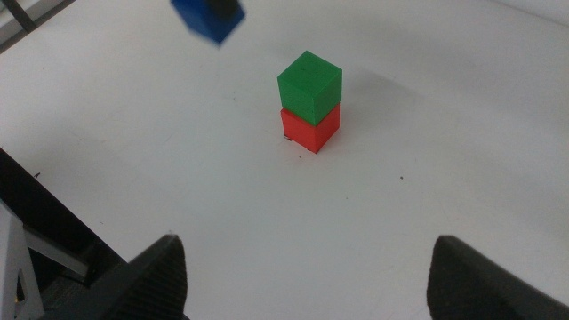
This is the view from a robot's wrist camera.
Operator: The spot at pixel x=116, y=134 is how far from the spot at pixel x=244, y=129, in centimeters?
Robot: Roughly 16.7 cm in a straight line.
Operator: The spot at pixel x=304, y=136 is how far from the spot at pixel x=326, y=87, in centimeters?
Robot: Roughly 7.8 cm in a straight line.
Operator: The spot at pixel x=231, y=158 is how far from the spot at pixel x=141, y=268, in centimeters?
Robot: Roughly 39.6 cm in a straight line.
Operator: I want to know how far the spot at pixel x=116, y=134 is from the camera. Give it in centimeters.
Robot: 52.3 cm or so.
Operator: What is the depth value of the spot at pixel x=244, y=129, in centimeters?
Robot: Looks like 51.1 cm.
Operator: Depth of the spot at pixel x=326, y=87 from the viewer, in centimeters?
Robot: It's roughly 41.0 cm from the lens.
